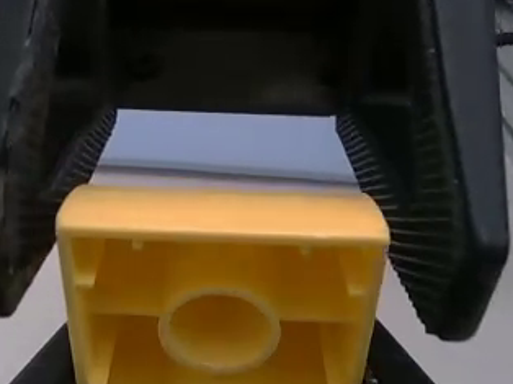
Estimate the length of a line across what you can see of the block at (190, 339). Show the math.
Actual span ≈ 3.0 cm
Opposite edges: (71, 339), (368, 339)
Apparent span = 368 - 71 = 297 px
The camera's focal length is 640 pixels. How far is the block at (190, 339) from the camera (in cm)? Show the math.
Distance = focal length × actual span / apparent span = 640 × 3.0 / 297 = 6.5 cm
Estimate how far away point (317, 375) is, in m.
0.07
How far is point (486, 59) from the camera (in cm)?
6.7
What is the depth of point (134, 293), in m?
0.06
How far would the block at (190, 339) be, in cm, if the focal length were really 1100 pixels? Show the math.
Distance = focal length × actual span / apparent span = 1100 × 3.0 / 297 = 11.1 cm
